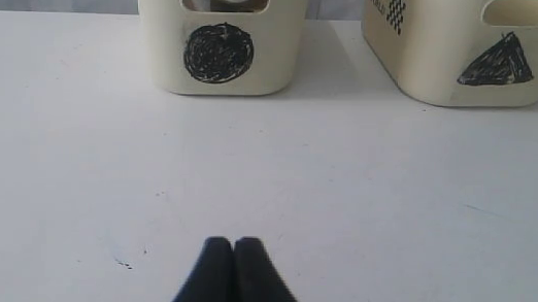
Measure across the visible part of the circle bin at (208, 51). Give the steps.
True span ≈ 15.7 cm
Opposite edges: (138, 3), (307, 7)
Span in pixels = sqrt((307 - 138)^2 + (7 - 3)^2) = 169 px
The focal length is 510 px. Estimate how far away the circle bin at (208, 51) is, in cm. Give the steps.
Distance = focal length * true span / span in pixels = 510 * 15.7 / 169 = 47.4 cm
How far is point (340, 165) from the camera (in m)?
0.430
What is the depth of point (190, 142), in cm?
44.9
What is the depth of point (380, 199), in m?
0.396
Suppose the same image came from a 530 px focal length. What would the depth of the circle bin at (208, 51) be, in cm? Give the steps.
Distance = focal length * true span / span in pixels = 530 * 15.7 / 169 = 49.2 cm
